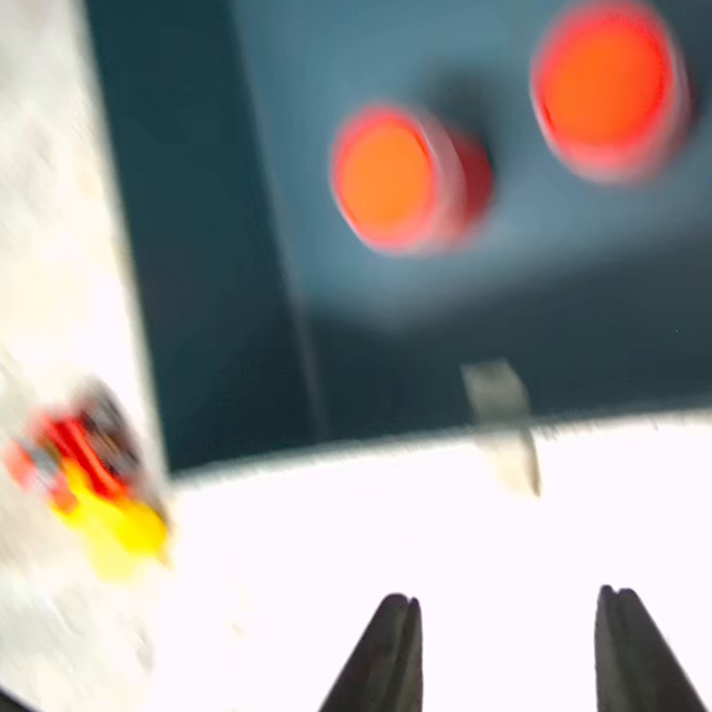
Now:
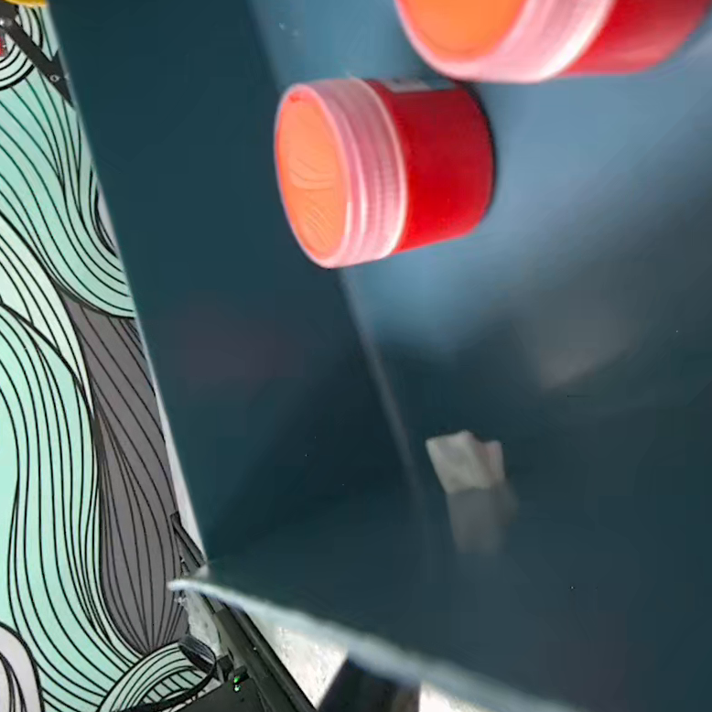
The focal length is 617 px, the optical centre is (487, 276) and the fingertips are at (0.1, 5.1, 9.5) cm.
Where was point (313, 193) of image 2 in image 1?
[378, 184]
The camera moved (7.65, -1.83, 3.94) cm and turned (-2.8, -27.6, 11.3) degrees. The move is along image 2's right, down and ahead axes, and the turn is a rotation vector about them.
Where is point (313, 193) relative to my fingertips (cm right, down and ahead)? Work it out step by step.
Same point in image 1: (378, 184)
Lens distortion: small
Without the rotation = (378, 184) rotated by (2.8, 27.6, -11.3) degrees = (661, 143)
Disparity in x = 661 - 313 = 348 px
Pixels from centre = 661 - 487 = 174 px
Depth = (focal length × move right - pixels from centre × move ahead) / disparity = (617 × 7.65 - 174 × 3.94) / 348 = (4720.05 - 685.56) / 348 = 4034.49 / 348 = 11.6 cm
Right of the camera = (x - centre x) × depth / focal length = (313 - 487) × 11.6 / 617 = -3.3 cm
Down from the camera = (y - centre y) × depth / focal length = (193 - 276) × 11.6 / 617 = -1.6 cm
From the fingertips = (right, down, depth) - fingertips = (-3.3, -1.6, 11.6) - (0.1, 5.1, 9.5) = (-3.4, -6.7, 2.1) cm
If I closed now, would that point be between the fingertips? no
